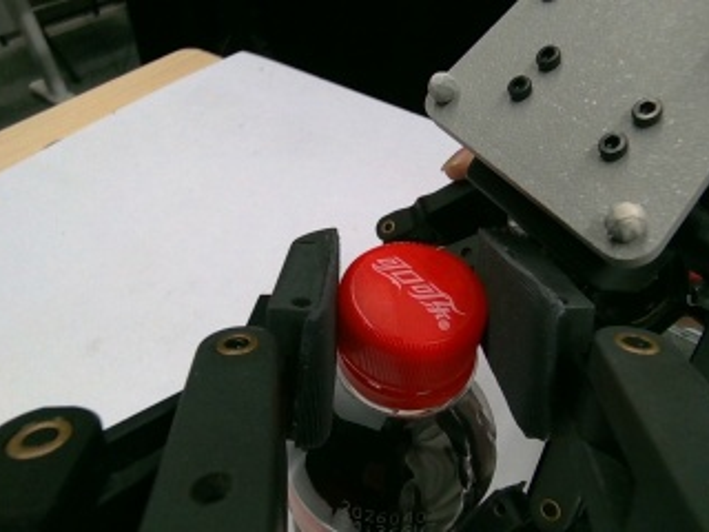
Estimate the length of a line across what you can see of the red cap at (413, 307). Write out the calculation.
Physical span ~ 3.6 cm
Opposite edges: (413, 244), (413, 408)
Apparent span = 408 - 244 = 164 px
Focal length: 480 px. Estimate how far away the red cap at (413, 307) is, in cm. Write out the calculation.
Depth = focal length * physical span / apparent span = 480 * 3.6 / 164 = 10.5 cm
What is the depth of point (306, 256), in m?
0.100
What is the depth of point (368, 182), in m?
0.450
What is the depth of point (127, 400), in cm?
29.6
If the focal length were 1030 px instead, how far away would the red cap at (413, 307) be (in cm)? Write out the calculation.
Depth = focal length * physical span / apparent span = 1030 * 3.6 / 164 = 22.6 cm
